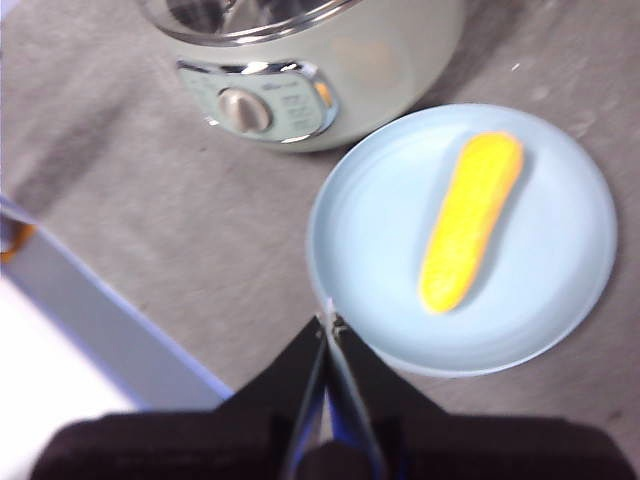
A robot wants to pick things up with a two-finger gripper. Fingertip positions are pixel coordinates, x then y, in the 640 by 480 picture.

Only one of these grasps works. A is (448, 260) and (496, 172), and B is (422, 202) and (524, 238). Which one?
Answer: B

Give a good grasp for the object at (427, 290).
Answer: [[429, 219], [507, 243]]

